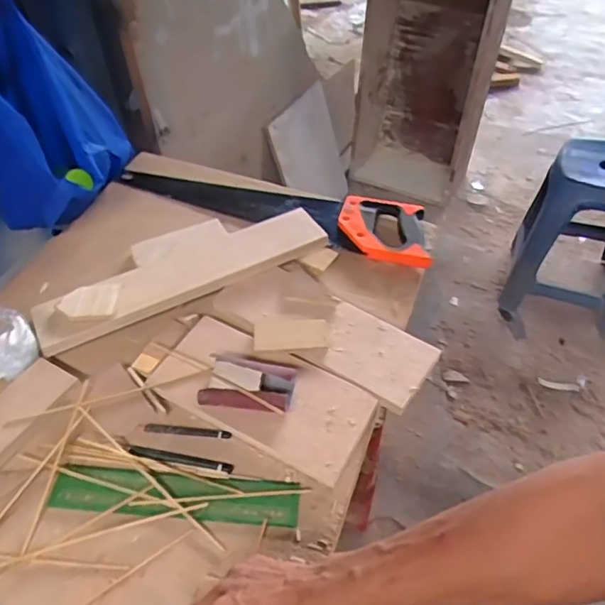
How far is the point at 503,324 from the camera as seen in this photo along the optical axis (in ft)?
5.814

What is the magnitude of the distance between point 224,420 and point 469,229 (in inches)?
64.79

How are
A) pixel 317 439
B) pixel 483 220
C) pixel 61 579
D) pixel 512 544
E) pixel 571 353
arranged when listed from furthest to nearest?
pixel 483 220 → pixel 571 353 → pixel 317 439 → pixel 61 579 → pixel 512 544

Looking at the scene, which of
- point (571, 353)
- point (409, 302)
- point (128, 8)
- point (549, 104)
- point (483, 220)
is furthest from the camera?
point (549, 104)

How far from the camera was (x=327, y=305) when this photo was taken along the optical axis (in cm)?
73.4

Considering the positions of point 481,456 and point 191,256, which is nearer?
point 191,256

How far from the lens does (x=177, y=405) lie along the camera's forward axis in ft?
2.127

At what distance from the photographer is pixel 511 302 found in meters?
1.786

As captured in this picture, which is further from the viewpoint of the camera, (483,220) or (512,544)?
(483,220)

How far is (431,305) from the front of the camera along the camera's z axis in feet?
5.791

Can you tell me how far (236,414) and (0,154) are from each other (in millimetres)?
534

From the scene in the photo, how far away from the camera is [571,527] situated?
0.354 m

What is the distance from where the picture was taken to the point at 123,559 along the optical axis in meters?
0.543

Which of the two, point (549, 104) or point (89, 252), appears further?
point (549, 104)

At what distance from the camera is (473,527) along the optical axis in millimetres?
389

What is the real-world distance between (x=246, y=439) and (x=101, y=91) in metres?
0.846

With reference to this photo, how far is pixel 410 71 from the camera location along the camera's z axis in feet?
6.764

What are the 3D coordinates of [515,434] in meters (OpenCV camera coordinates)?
(0.567, 0.351, 1.513)

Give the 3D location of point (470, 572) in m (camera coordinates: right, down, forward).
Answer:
(0.113, 0.182, 0.382)

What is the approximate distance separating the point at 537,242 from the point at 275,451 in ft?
4.287

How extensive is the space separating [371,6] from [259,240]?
55.26 inches

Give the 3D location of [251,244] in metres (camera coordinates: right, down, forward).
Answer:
(-0.072, -0.081, 0.794)

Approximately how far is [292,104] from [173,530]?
138.1 cm
